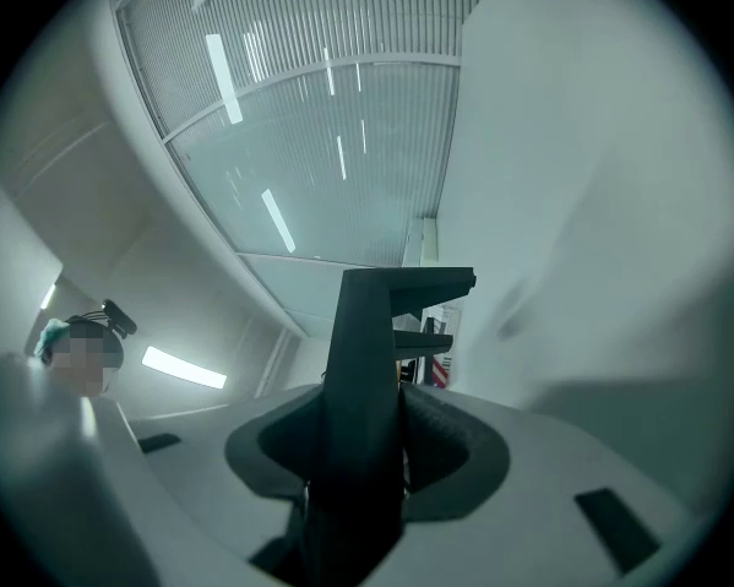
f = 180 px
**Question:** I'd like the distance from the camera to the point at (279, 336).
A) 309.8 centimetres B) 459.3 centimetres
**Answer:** A

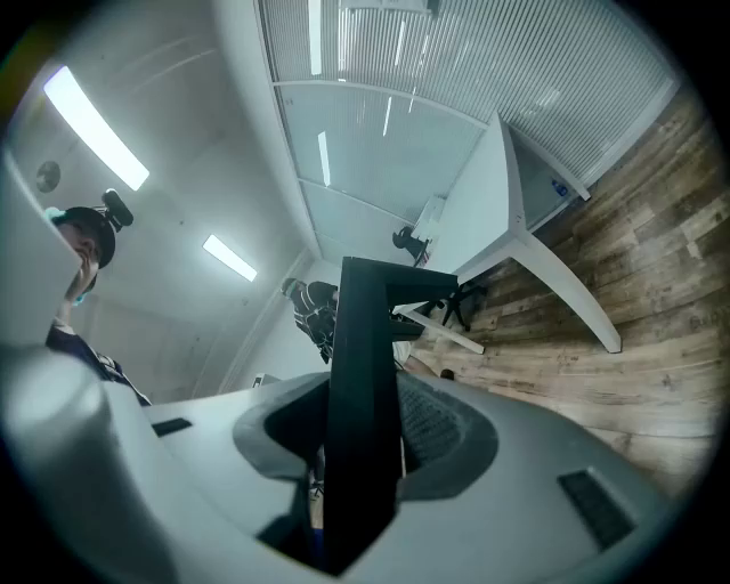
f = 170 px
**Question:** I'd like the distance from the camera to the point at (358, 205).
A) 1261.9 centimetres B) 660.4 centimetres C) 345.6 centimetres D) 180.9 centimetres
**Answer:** D

